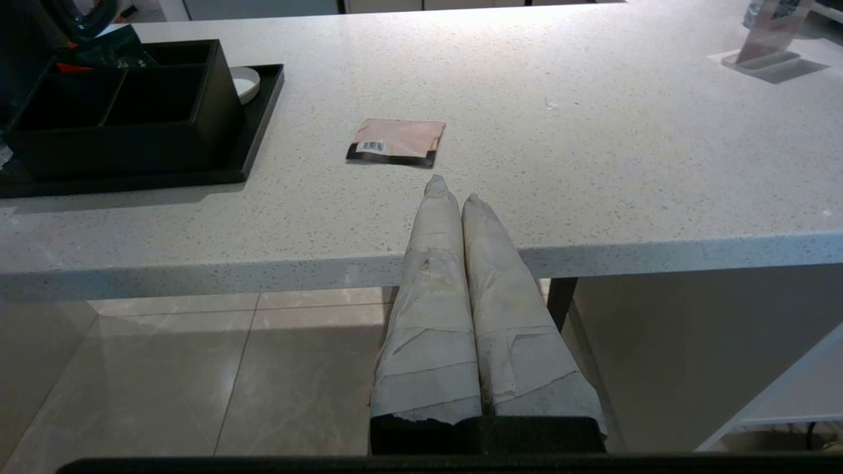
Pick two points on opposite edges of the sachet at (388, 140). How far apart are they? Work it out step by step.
Actual size: about 9.2 cm
Edge pixels: (354, 137), (439, 145)
Size in pixels = sqrt((439 - 354)^2 + (145 - 137)^2) = 85 px
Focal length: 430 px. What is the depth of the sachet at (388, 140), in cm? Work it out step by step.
Depth = focal length * actual size / size in pixels = 430 * 9.2 / 85 = 46.5 cm
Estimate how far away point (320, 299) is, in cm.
139.5
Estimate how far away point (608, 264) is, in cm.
35.3
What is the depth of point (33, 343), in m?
1.129
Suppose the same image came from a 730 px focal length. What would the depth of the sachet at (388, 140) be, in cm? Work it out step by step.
Depth = focal length * actual size / size in pixels = 730 * 9.2 / 85 = 79.0 cm
